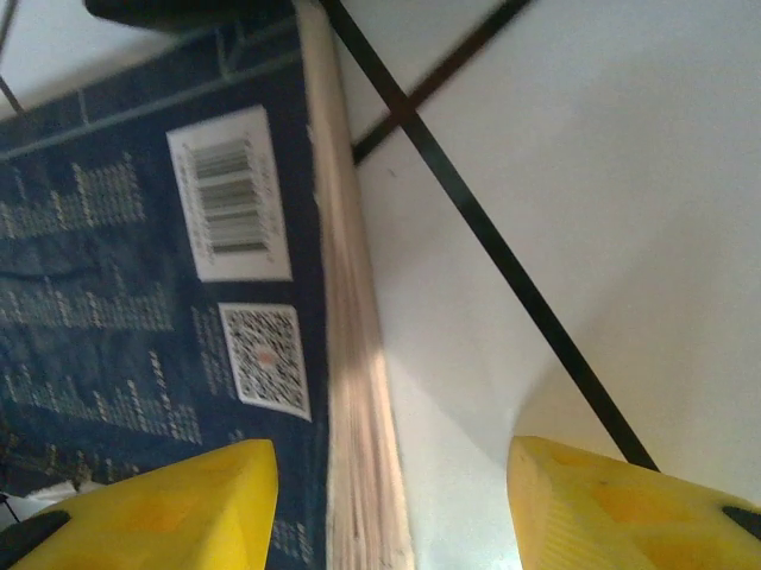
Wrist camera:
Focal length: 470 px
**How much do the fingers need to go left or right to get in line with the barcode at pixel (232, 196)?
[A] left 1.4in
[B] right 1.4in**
A

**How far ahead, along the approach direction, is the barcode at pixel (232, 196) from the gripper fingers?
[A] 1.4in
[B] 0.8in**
A

